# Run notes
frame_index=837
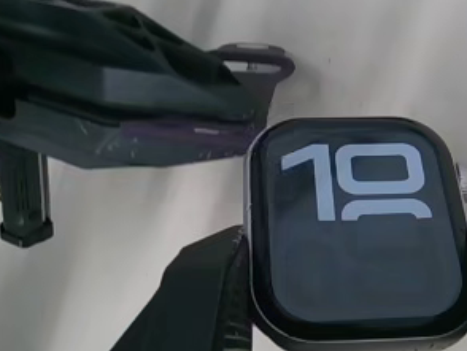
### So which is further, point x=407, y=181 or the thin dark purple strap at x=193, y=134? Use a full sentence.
Comparing how far point x=407, y=181 and the thin dark purple strap at x=193, y=134 are from the camera, the farther is the thin dark purple strap at x=193, y=134.

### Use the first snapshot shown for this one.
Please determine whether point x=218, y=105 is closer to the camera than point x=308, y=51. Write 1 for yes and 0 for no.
1

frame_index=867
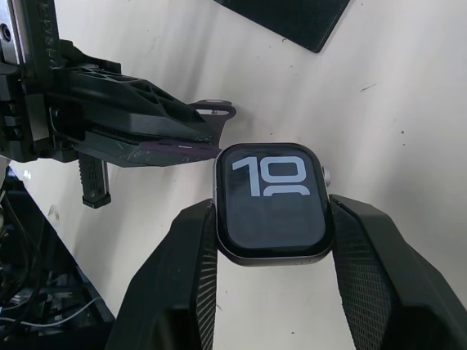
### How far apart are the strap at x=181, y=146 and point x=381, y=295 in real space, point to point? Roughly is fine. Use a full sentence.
Taking depth into account, the strap at x=181, y=146 and point x=381, y=295 are 80 millimetres apart.

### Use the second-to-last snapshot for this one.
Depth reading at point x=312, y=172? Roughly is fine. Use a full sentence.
Point x=312, y=172 appears at a camera distance of 100 millimetres.

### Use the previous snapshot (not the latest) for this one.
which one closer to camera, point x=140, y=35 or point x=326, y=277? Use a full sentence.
From the camera's viewpoint, the closer of point x=140, y=35 and point x=326, y=277 is point x=326, y=277.

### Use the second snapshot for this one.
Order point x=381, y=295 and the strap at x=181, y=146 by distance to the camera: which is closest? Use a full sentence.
Measured from the camera, the closer of point x=381, y=295 and the strap at x=181, y=146 is point x=381, y=295.

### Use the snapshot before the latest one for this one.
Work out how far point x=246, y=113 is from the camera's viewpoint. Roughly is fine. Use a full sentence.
The estimated depth of point x=246, y=113 from the camera is 126 millimetres.

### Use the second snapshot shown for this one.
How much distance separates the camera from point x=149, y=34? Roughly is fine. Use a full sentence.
Point x=149, y=34 sits 281 millimetres from the camera.

